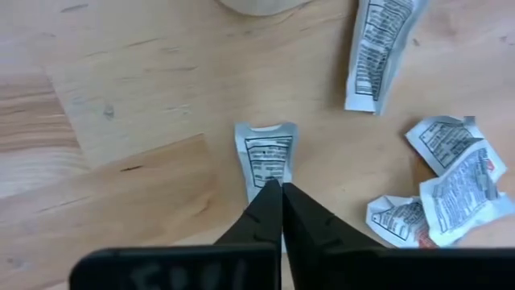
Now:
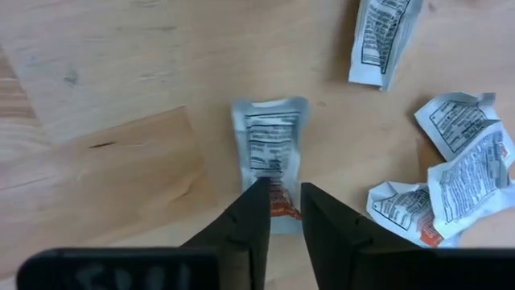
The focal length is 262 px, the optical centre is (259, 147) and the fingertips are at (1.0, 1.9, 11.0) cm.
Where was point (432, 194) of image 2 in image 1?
[425, 206]
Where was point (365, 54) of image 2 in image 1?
[359, 86]
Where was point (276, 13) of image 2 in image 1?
[278, 53]
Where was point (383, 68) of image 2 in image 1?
[375, 96]
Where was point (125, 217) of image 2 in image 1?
[150, 231]
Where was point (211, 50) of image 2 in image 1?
[224, 85]
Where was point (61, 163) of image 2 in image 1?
[97, 184]
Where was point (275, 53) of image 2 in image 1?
[277, 86]
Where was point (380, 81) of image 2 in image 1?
[373, 108]
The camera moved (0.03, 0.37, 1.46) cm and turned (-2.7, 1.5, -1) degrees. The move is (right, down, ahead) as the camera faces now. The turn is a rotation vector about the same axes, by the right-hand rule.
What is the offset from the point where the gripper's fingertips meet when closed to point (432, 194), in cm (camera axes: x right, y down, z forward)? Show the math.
Same point in image 1: (425, 206)
Lens distortion: small
Corrected for the turn = (425, 206) rotated by (2.7, -1.5, 1) degrees = (413, 195)
Shift in x = 413 - 432 = -19 px
Pixels from centre = 413 - 259 = 154 px
Depth = (focal length * move right - pixels from centre * move ahead) / shift = (262 * 0.03 - 154 * 1.46) / (-19) = (7.86 - 224.84) / (-19) = -216.98 / (-19) = 11.4 cm
Right of the camera = (x - centre x) * depth / focal length = (432 - 259) * 11.4 / 262 = 7.5 cm
Down from the camera = (y - centre y) * depth / focal length = (194 - 147) * 11.4 / 262 = 2.0 cm
Offset = (right, down, depth) - fingertips = (7.5, 2.0, 11.4) - (1.0, 1.9, 11.0) = (6.5, 0.1, 0.4) cm
Would the fingertips close on that exact spot? no
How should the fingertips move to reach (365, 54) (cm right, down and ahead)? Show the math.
Same point in image 1: (359, 86)
Lens distortion: small
Corrected for the turn = (359, 86) rotated by (2.7, -1.5, 1) degrees = (354, 75)
Shift in y = 75 - 54 = 21 px
Pixels from centre = 75 - 147 = -72 px
Depth = (focal length * move down - pixels from centre * move ahead) / shift = (262 * 0.37 - (-72) * 1.46) / 21 = (96.94 - (-105.12)) / 21 = 202.06 / 21 = 9.6 cm
Right of the camera = (x - centre x) * depth / focal length = (365 - 259) * 9.6 / 262 = 3.9 cm
Down from the camera = (y - centre y) * depth / focal length = (54 - 147) * 9.6 / 262 = -3.4 cm
Offset = (right, down, depth) - fingertips = (3.9, -3.4, 9.6) - (1.0, 1.9, 11.0) = (2.9, -5.3, -1.4) cm
Would the fingertips close on that exact spot? no
